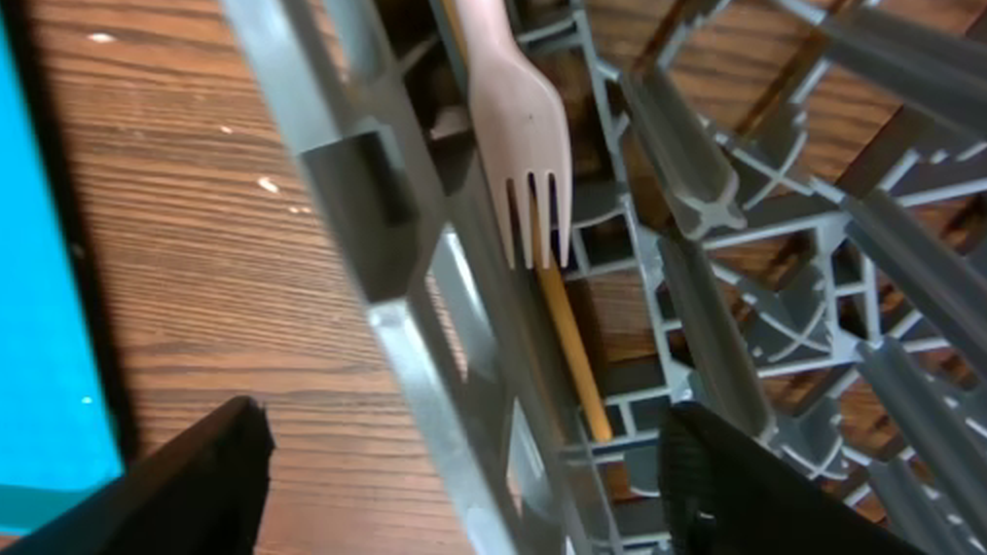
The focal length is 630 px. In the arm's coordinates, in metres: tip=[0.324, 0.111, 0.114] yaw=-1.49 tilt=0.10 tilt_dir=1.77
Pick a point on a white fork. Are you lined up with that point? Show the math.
White fork: at (512, 96)
Spot straight below the gripper: (492, 203)
Error right in the image ~ 0.004 m
Error up in the image ~ 0.029 m
Image right, in the arm's axes = (cos(yaw), sin(yaw)) = (cos(-1.49), sin(-1.49)) = (0.081, -0.997)
Image up, in the arm's axes = (-sin(yaw), cos(yaw)) = (0.997, 0.081)
Move = error right * image right + error up * image up = 0.004 * (0.081, -0.997) + 0.029 * (0.997, 0.081) = (0.029, -0.002) m
New position = tip + move = (0.324, 0.111) + (0.029, -0.002) = (0.353, 0.109) m
Distance to move = sqrt(0.029**2 + (-0.002)**2) = 0.029 m
Lined up (within 0.02 m)? 0.029 >= 0.02, so no
